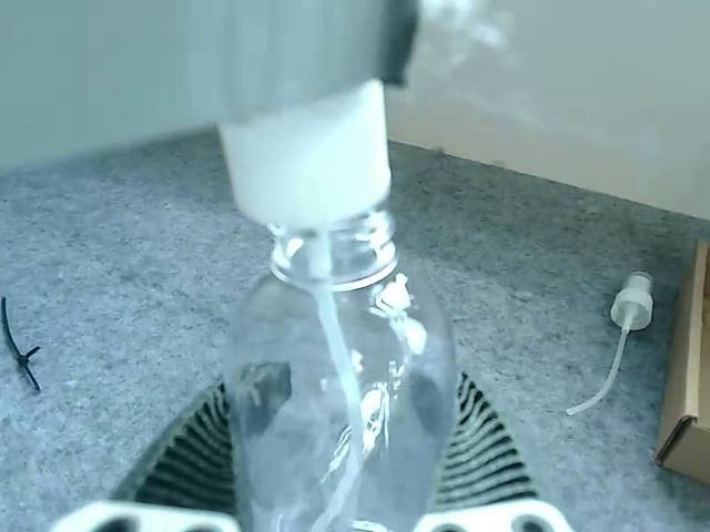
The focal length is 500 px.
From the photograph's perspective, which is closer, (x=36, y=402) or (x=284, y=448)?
(x=284, y=448)

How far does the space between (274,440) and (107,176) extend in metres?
0.498

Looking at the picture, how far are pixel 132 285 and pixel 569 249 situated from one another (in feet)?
1.081

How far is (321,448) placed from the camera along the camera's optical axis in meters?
0.084

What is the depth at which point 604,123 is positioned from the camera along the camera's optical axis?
1.388 ft

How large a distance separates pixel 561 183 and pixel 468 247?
142 mm

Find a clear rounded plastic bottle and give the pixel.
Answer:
[334, 321]

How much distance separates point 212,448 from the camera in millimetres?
90

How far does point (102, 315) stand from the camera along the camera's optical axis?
1.118ft

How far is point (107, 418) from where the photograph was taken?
0.276m

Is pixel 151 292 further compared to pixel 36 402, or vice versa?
pixel 151 292

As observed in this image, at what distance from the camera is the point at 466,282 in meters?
0.360

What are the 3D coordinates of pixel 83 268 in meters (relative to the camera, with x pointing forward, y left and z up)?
(0.383, 0.217, -0.002)

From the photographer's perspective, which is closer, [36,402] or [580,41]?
[36,402]

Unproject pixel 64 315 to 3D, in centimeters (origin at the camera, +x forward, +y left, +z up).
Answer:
(34.2, 20.7, -3.3)

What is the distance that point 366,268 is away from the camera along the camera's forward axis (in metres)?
0.081

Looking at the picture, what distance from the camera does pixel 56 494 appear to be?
242mm

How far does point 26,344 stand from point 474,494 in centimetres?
33.7
